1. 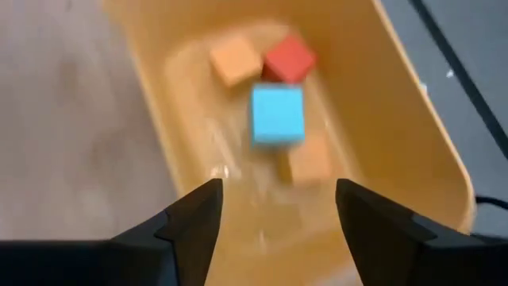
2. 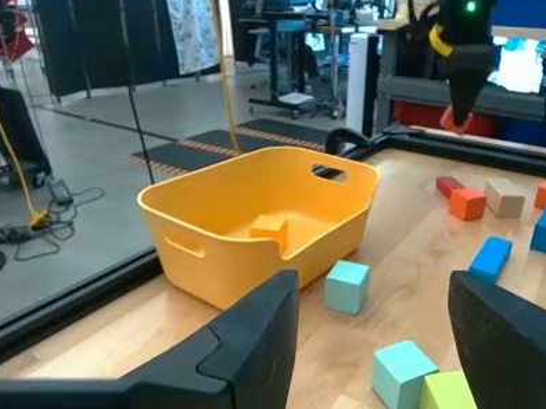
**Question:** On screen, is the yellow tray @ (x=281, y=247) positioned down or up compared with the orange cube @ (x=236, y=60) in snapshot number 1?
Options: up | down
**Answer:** down

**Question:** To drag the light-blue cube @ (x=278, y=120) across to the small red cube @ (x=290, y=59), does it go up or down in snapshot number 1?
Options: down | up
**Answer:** up

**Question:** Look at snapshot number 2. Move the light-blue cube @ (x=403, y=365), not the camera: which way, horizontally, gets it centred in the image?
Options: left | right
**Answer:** left

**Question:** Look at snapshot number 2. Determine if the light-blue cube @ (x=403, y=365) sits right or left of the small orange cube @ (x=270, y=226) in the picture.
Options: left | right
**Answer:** right

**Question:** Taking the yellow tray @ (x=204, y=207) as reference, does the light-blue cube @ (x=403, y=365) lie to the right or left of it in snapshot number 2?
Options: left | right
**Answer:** right

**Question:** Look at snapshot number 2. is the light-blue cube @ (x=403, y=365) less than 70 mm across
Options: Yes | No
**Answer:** Yes

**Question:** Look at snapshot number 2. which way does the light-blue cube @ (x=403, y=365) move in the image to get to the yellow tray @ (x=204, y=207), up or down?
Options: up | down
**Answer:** up

